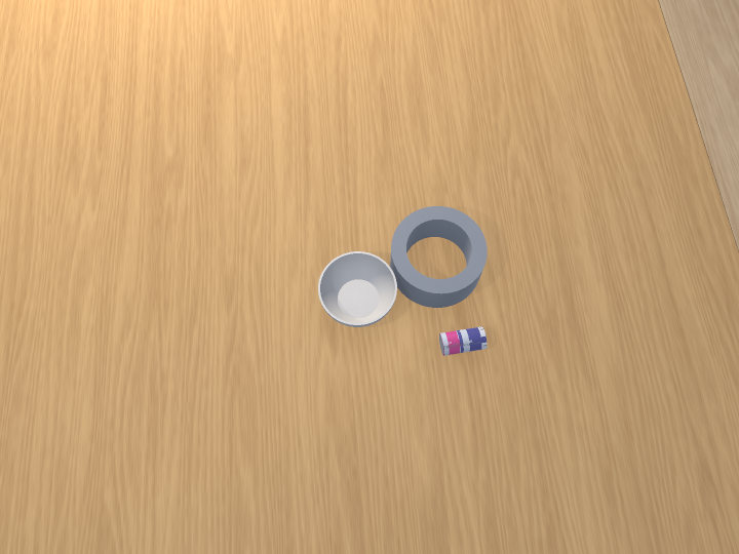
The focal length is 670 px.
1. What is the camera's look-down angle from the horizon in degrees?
68°.
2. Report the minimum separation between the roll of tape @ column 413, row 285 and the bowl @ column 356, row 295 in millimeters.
4 mm.
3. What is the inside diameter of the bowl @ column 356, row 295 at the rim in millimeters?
85 mm.
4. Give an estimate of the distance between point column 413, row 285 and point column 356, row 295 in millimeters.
78 mm.
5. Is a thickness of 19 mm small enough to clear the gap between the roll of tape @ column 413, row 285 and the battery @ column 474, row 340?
Yes.
